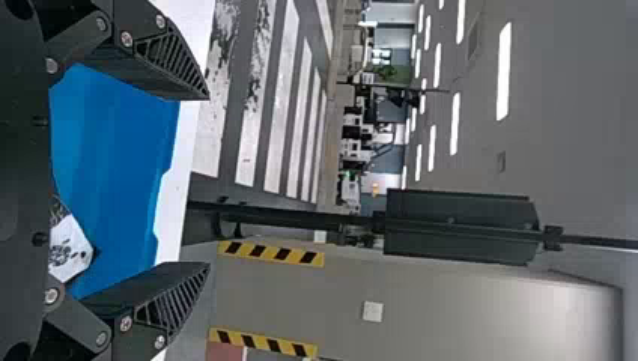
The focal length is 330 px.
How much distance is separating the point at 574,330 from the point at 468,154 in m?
3.876

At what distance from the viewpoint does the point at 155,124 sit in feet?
1.342

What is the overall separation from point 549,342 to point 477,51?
486.8 cm

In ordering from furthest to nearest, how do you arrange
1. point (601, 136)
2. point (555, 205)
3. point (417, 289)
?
1. point (555, 205)
2. point (601, 136)
3. point (417, 289)

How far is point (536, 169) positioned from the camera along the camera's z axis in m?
3.310

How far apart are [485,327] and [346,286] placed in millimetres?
941

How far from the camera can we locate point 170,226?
1.812 feet

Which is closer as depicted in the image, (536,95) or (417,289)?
(417,289)

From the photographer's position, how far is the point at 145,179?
1.312ft

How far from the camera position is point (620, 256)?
6.915 feet

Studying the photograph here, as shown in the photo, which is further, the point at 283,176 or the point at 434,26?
the point at 434,26

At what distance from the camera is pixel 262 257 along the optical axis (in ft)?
7.865

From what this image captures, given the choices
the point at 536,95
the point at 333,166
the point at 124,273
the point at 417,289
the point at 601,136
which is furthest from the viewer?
the point at 333,166

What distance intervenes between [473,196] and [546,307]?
3.637ft

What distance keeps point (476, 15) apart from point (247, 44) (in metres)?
4.601

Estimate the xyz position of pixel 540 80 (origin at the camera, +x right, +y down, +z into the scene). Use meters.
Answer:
(2.276, -1.036, 3.400)

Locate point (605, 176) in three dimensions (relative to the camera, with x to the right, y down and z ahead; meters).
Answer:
(2.045, -0.016, 2.352)

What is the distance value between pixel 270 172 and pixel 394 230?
220.0 centimetres

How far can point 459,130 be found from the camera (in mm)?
6186

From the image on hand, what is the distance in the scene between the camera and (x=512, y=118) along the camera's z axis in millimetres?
3989

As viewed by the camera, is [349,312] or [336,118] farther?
[336,118]

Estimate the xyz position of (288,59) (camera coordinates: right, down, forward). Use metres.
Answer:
(-0.419, -1.395, 3.801)

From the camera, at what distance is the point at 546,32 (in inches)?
133.04
